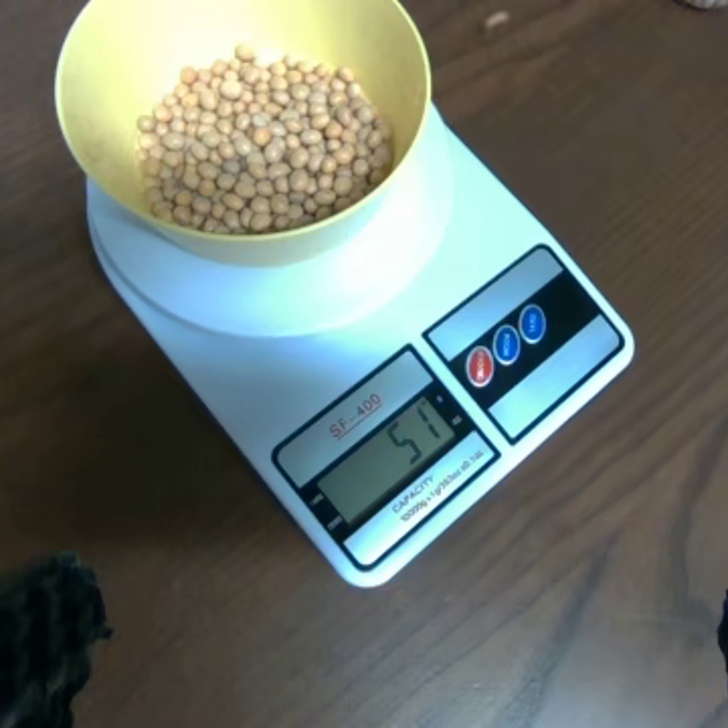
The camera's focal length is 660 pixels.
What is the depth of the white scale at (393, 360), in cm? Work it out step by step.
Physical size ≈ 15.0 cm
Edge pixels: (208, 406), (489, 174)
Size in pixels = √((489 - 208)² + (406 - 174)²) = 364 px
Depth = focal length · physical size / size in pixels = 660 · 15.0 / 364 = 27.2 cm
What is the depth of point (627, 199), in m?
0.313
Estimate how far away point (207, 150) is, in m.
0.239
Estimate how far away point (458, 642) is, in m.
0.242
